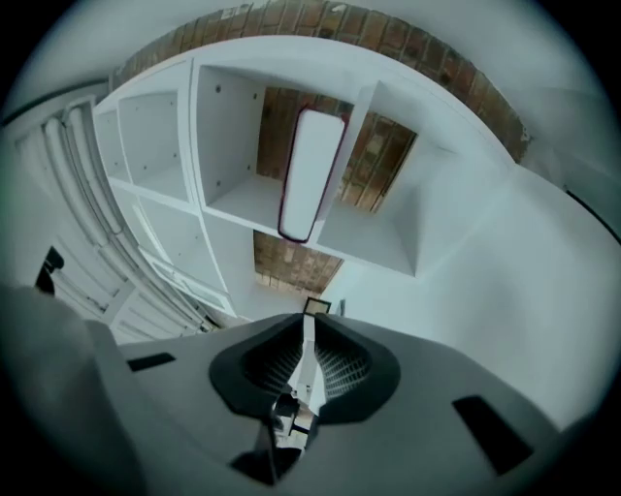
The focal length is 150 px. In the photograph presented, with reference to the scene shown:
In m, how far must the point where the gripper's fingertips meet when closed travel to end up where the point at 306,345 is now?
1.396

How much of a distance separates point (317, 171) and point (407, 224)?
342mm

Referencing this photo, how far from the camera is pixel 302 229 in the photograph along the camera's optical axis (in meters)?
0.189

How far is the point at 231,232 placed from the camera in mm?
447

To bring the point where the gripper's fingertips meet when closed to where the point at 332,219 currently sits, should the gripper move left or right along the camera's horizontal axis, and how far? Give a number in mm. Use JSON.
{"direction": "right", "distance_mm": 64}

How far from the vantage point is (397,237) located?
37.2 centimetres

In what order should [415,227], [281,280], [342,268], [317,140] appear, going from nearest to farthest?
[317,140], [415,227], [342,268], [281,280]

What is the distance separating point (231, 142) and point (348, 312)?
690 mm

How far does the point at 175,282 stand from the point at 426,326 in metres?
1.160

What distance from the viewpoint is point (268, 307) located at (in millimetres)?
826

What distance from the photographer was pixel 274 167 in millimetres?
483

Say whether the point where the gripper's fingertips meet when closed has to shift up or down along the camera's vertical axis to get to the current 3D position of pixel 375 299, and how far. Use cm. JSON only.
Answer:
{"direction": "down", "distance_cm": 12.3}

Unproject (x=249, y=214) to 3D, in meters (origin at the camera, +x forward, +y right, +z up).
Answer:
(0.285, -0.119, 0.061)

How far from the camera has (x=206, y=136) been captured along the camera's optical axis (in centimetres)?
19.1

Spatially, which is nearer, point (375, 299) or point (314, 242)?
point (314, 242)

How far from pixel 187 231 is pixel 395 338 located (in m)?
0.824

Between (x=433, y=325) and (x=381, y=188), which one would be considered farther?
(x=381, y=188)

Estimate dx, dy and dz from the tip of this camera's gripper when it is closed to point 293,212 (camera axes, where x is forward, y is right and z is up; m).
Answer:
(0.069, -0.011, 0.092)

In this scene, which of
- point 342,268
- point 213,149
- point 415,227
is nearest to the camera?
point 213,149

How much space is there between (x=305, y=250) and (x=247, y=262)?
0.288 m

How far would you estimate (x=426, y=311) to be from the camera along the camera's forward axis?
225mm

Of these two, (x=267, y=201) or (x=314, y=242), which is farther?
(x=267, y=201)

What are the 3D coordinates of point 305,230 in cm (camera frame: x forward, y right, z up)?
(19.0, -0.4, 1.9)

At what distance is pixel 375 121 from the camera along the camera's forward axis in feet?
1.064

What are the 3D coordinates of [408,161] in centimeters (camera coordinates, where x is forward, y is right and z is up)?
(31.4, 26.2, 21.9)

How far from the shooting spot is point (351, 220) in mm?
366

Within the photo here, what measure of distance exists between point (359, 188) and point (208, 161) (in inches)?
17.44
